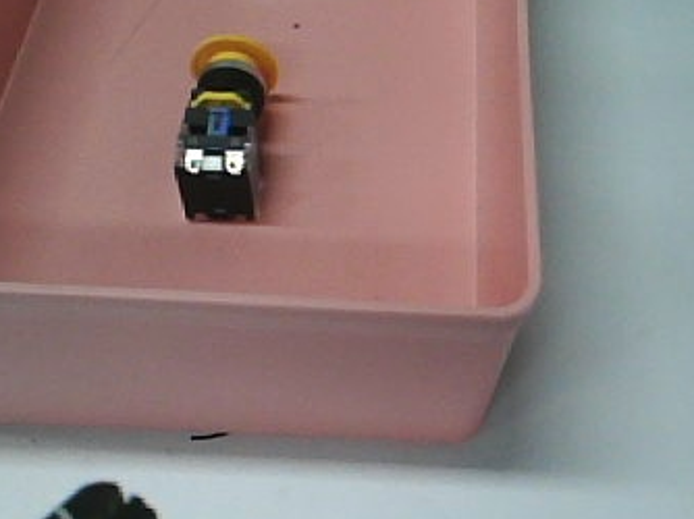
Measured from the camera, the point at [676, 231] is 43.7 cm away.
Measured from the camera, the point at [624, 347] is 40.3 cm away.
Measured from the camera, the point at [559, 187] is 45.2 cm away.
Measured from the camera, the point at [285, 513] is 36.4 cm away.
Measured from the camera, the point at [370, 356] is 31.6 cm away.
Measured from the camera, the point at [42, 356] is 33.1 cm away.
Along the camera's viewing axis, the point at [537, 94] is 48.6 cm out.
